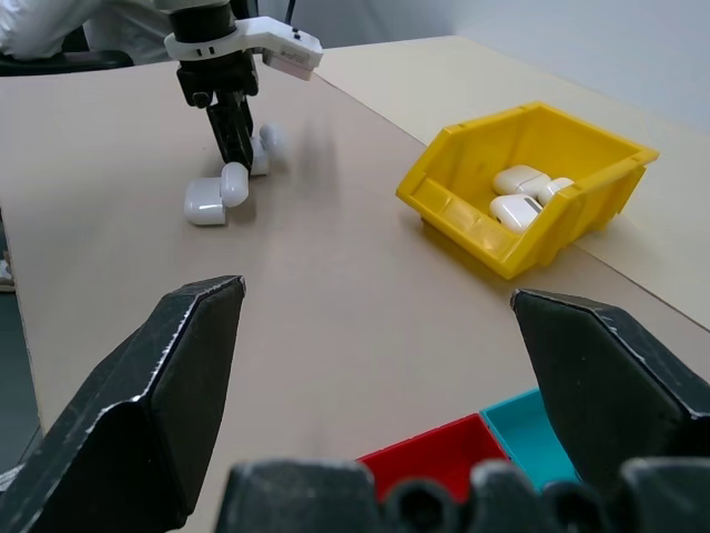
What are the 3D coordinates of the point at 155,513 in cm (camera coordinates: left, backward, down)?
(2.8, -6.3, 3.6)

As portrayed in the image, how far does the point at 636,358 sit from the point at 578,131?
36.6 centimetres

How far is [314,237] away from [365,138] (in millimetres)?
189

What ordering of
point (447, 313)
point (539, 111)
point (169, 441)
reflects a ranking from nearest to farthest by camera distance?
point (169, 441) < point (447, 313) < point (539, 111)

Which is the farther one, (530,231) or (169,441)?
(530,231)

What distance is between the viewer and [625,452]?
0.216 ft

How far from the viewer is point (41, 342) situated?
0.828ft

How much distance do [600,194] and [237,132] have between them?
0.965 feet

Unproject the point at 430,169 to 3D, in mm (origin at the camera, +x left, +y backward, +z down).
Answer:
(-65, -351, -78)

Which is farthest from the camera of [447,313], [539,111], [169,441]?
[539,111]

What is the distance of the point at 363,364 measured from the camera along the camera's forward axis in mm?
254

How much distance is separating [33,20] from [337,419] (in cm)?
102.8

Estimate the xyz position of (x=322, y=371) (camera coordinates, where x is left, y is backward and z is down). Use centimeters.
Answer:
(1.5, -24.9, 6.0)

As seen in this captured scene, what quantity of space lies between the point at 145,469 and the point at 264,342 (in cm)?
20.3

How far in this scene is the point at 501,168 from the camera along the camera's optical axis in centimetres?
41.1

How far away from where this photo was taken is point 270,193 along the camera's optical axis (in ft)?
1.26

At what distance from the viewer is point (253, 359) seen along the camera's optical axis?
25.2 centimetres

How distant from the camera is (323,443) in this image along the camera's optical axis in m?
0.21

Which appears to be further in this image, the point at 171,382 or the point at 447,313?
the point at 447,313

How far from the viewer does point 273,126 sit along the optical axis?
0.44 metres

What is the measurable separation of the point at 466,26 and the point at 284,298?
2.362 ft

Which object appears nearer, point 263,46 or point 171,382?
point 171,382

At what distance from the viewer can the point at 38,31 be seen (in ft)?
2.79
